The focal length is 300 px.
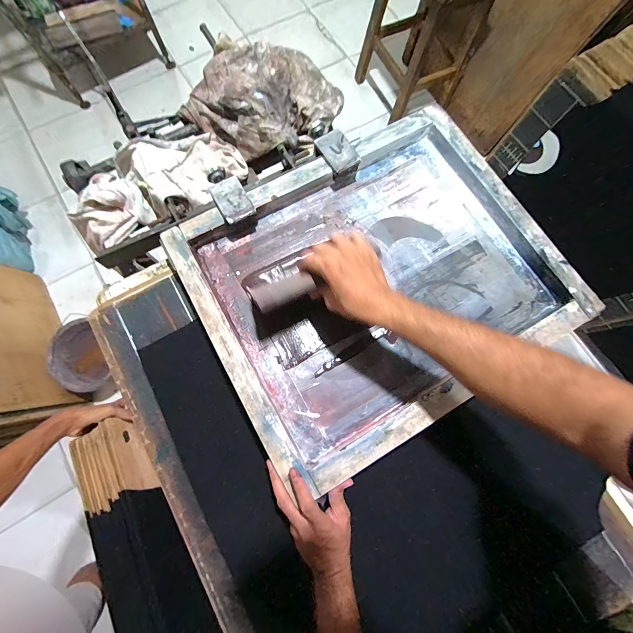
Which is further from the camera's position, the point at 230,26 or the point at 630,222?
the point at 230,26

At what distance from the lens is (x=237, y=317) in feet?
1.635

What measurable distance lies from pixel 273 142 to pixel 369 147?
17.8cm

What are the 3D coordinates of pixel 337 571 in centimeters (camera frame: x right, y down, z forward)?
(2.7, 32.8, 38.9)

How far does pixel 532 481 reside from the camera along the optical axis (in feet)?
1.640

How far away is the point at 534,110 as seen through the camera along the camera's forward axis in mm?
1002

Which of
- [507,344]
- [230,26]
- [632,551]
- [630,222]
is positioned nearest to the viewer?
[507,344]

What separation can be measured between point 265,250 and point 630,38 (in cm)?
127.6

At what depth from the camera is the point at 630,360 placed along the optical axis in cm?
120.4

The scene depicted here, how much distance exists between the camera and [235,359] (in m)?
0.446

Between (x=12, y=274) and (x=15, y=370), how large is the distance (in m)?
0.471

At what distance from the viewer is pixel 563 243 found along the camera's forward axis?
3.762ft

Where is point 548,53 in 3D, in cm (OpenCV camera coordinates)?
(86.0, -97.5, 112.1)

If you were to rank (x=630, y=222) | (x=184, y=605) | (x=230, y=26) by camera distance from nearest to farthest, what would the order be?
(x=184, y=605)
(x=630, y=222)
(x=230, y=26)

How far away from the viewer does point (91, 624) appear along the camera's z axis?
63.3 centimetres

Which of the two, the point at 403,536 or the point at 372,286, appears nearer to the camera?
the point at 372,286

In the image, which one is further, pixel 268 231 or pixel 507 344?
pixel 268 231

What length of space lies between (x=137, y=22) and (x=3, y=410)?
1735 mm

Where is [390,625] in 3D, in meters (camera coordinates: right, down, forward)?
(0.114, 0.479, 0.468)

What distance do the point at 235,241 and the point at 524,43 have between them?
1.438 meters

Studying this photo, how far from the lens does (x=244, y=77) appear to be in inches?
21.27

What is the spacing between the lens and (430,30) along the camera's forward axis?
3.545ft

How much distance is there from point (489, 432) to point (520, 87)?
1469mm
